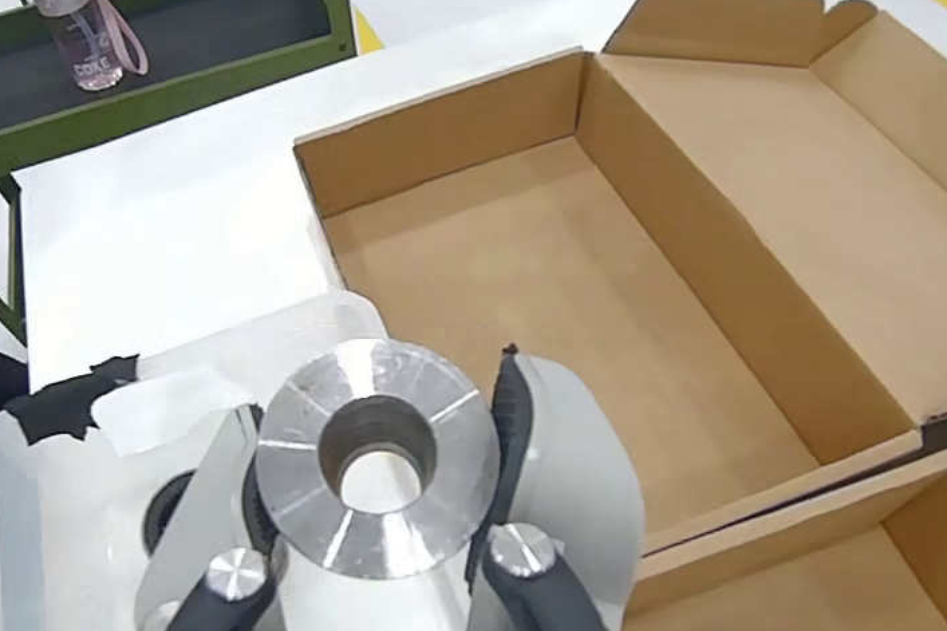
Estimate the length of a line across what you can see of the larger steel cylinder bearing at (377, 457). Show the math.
True span ≈ 4.2 cm
Edge pixels: (350, 575), (404, 343)
Apparent span = √((404 - 350)² + (575 - 343)²) = 238 px
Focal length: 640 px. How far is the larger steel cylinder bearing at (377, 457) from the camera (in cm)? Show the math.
Depth = focal length · true span / apparent span = 640 · 4.2 / 238 = 11.3 cm
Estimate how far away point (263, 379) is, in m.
0.335
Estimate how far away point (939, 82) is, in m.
0.420
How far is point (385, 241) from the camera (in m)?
0.449
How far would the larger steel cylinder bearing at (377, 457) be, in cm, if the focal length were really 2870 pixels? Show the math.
Depth = focal length · true span / apparent span = 2870 · 4.2 / 238 = 50.6 cm
